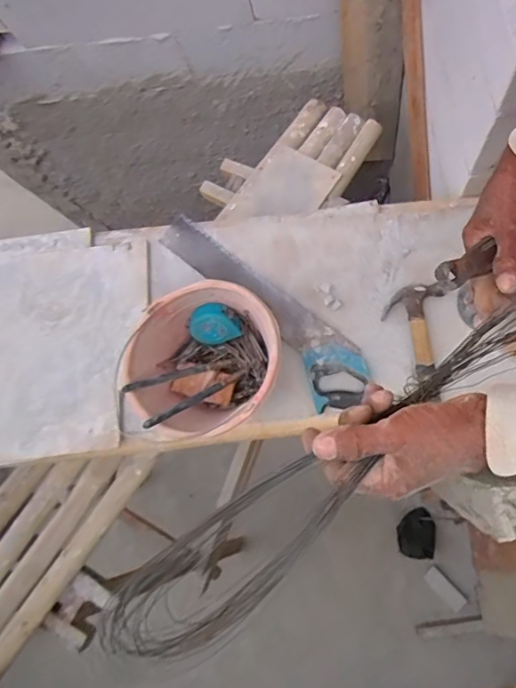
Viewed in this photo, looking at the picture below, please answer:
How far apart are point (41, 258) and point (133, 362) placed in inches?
13.83

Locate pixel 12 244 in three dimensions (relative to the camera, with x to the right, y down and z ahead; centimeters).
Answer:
(-47.1, -21.0, 111.9)

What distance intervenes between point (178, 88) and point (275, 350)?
104.8 cm

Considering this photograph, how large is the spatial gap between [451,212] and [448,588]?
6.749 ft

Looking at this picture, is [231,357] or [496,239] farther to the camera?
[231,357]

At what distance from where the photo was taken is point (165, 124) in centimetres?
168.7

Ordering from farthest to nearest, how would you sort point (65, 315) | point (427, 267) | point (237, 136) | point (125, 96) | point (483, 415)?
point (237, 136) > point (125, 96) > point (65, 315) > point (427, 267) > point (483, 415)

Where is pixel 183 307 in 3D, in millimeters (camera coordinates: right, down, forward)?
(-119, -72, 937)

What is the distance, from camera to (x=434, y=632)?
2.492 m

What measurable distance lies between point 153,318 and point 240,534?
6.729 feet

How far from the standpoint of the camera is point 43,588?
1395 mm

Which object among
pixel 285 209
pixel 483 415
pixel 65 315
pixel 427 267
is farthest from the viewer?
pixel 285 209

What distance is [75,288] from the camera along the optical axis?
1.078m

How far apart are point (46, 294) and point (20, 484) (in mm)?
565

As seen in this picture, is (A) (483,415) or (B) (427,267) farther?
(B) (427,267)

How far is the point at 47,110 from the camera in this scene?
1.617 metres

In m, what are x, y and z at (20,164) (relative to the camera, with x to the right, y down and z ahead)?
(-0.798, -0.642, 1.906)

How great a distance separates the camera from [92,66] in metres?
1.425

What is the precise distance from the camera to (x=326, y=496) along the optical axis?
286.3cm

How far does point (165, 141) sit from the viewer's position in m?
1.795

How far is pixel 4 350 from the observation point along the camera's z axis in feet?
3.568

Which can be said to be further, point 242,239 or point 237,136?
point 237,136

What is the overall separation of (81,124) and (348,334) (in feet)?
4.001
